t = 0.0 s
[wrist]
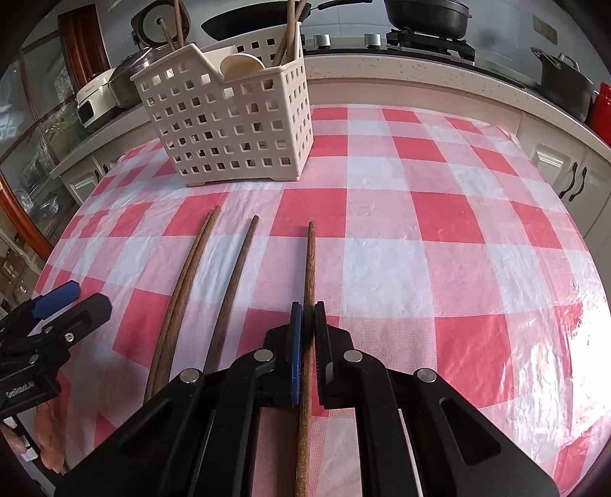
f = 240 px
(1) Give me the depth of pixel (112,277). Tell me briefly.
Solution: The z-distance from the camera to pixel (112,277) is 17.3cm.
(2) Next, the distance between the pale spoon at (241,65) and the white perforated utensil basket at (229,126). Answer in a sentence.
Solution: Taking depth into account, the pale spoon at (241,65) and the white perforated utensil basket at (229,126) are 6.0cm apart.
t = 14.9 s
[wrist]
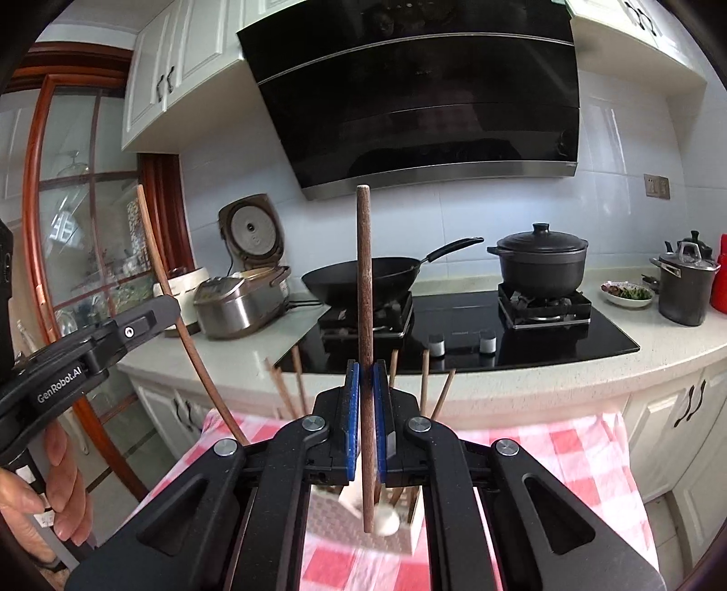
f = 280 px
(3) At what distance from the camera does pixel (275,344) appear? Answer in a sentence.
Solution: By my estimate, pixel (275,344) is 71.7cm from the camera.
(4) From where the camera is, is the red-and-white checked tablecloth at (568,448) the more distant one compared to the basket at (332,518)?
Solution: Yes.
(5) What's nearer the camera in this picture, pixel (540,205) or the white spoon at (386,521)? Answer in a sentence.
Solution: From the camera's viewpoint, the closer of pixel (540,205) and the white spoon at (386,521) is the white spoon at (386,521).
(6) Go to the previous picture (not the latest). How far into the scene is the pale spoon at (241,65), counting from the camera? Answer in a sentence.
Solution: The range from the camera to the pale spoon at (241,65) is 12.1cm.
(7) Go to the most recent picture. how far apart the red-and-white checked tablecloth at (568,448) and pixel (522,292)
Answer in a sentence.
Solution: Pixel (522,292) lies at a distance from the red-and-white checked tablecloth at (568,448) of about 36.1cm.
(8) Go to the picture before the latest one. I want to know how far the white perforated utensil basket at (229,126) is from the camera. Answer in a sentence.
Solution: Along the camera's viewing axis, the white perforated utensil basket at (229,126) is 17.3cm out.
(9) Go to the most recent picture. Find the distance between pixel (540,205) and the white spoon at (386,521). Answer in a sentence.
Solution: Measured in 3D, the distance from pixel (540,205) to the white spoon at (386,521) is 96.7cm.
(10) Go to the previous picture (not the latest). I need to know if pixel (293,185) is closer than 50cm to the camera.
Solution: Yes.
